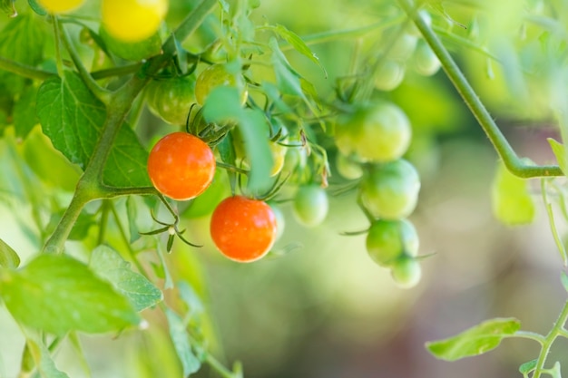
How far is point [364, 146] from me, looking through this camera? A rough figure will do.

45cm

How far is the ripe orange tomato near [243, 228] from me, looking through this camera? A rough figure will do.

41cm

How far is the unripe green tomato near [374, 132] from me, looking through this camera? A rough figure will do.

45cm

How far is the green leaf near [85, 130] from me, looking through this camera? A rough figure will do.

42cm

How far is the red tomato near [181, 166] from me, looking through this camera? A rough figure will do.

36cm

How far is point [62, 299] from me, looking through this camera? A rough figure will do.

32cm

